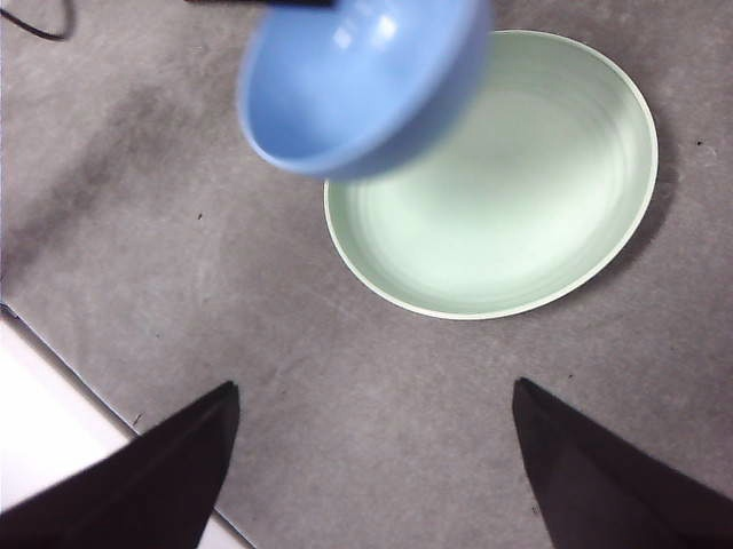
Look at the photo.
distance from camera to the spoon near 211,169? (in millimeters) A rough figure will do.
No spoon in view.
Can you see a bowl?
Yes.
